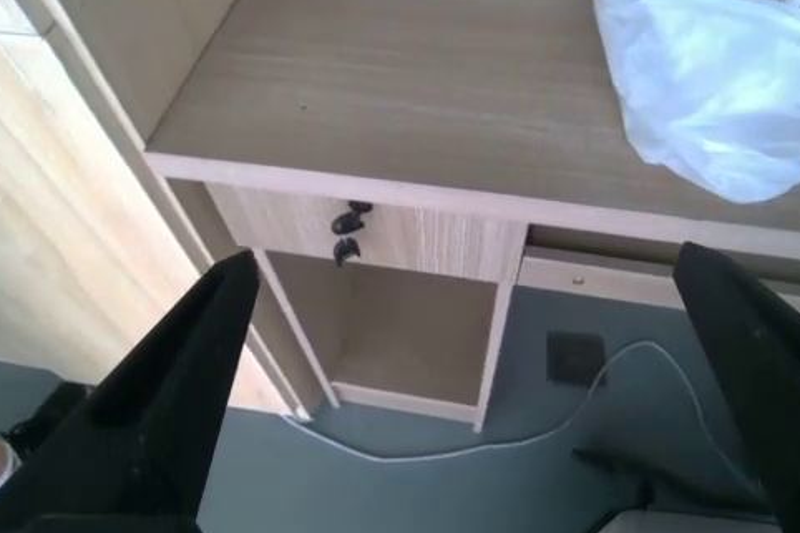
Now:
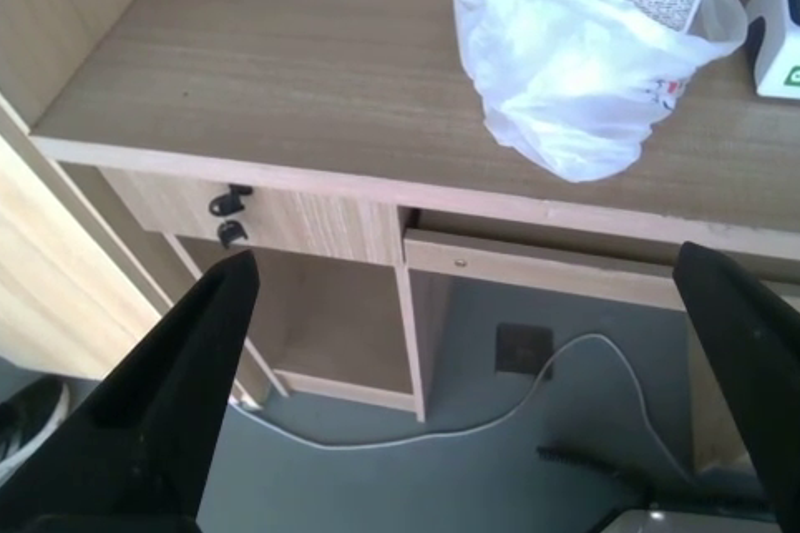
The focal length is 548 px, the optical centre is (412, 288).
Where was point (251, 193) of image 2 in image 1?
[370, 210]
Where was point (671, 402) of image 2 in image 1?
[729, 411]
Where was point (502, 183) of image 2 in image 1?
[654, 203]
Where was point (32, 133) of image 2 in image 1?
[147, 149]
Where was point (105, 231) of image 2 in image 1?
[198, 247]
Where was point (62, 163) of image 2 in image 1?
[170, 179]
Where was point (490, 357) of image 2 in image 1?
[542, 366]
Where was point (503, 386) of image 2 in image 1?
[559, 395]
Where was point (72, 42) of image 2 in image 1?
[180, 53]
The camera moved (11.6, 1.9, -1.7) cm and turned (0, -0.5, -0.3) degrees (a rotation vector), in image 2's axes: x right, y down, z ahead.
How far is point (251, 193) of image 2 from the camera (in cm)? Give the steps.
In image 1: (370, 210)
Lens distortion: small
Corrected for the turn = (370, 210) rotated by (0, 0.5, 0.3) degrees = (375, 210)
Parallax in x = 375 - 251 = 124 px
Pixels from centre = 375 - 412 = -37 px
Depth = (focal length * move right - pixels from centre * move ahead) / parallax = (548 * 11.6 - (-37) * (-1.7)) / 124 = (6356.8 - 62.9) / 124 = 6293.9 / 124 = 50.8 cm
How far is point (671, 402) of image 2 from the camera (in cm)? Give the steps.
In image 1: (729, 411)
Lens distortion: small
Corrected for the turn = (729, 411) rotated by (0, 0.5, 0.3) degrees = (735, 413)
Parallax in x = 735 - 671 = 64 px
Pixels from centre = 735 - 412 = 323 px
Depth = (focal length * move right - pixels from centre * move ahead) / parallax = (548 * 11.6 - 323 * (-1.7)) / 64 = (6356.8 - (-549.1)) / 64 = 6905.9 / 64 = 107.9 cm
